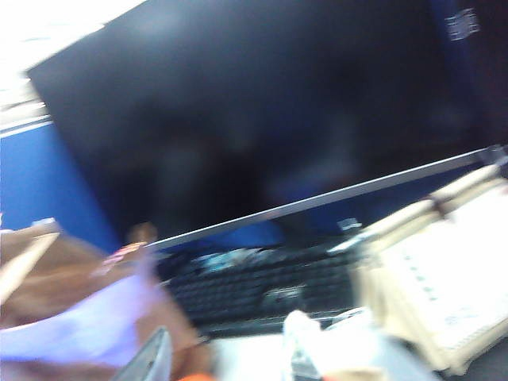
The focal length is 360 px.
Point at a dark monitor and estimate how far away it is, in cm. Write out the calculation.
Location: (203, 114)
Opposite edges: (68, 144), (447, 37)
Size in pixels = sqrt((447 - 68)^2 + (144 - 37)^2) = 394 px
Real size: about 61.7 cm
Depth = focal length * real size / size in pixels = 360 * 61.7 / 394 = 56.4 cm
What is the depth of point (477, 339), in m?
0.357
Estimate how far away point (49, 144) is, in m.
0.835
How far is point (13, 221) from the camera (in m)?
0.733
